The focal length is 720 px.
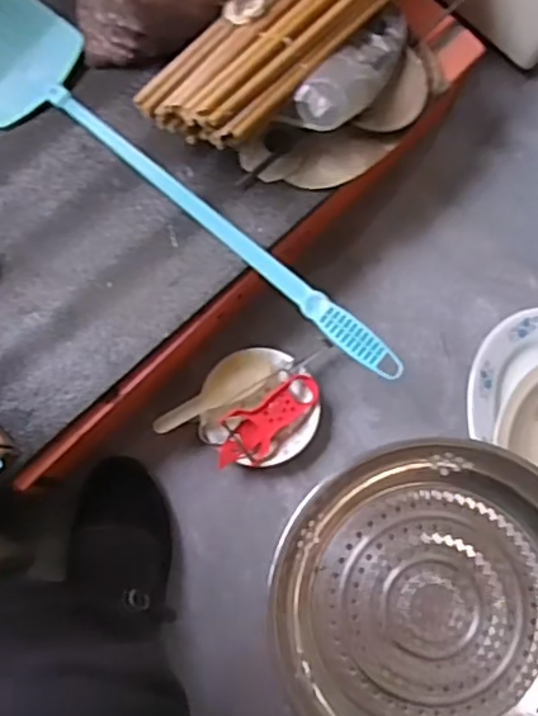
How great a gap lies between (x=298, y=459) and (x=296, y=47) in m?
0.38

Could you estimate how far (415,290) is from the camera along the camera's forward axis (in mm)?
784

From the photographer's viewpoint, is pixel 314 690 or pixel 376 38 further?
pixel 376 38

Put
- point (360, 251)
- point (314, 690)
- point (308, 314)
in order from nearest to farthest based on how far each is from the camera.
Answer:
point (314, 690) → point (308, 314) → point (360, 251)

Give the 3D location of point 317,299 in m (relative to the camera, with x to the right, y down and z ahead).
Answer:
(0.044, -0.051, 0.640)

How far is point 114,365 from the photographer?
0.62 metres

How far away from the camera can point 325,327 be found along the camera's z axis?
637 millimetres

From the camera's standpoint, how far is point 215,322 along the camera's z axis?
0.70m

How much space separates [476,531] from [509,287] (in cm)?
29.8

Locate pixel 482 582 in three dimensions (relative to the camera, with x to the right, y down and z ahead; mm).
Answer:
(190, 199, 613)

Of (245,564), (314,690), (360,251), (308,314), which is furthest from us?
(360,251)

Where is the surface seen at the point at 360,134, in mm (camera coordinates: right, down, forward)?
(86, -205, 680)

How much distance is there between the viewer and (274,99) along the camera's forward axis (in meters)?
0.61

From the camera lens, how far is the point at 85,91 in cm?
68.2

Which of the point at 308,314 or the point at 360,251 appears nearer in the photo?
the point at 308,314

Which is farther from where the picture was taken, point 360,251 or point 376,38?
point 360,251

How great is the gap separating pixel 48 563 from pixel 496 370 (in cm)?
49.1

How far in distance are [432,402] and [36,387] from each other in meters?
0.39

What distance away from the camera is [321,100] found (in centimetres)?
59.9

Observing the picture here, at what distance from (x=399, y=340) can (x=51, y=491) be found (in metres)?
0.39

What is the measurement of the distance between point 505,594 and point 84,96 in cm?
58.6

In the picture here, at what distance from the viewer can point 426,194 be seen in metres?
0.83

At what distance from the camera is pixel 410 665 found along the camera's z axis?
0.60 m
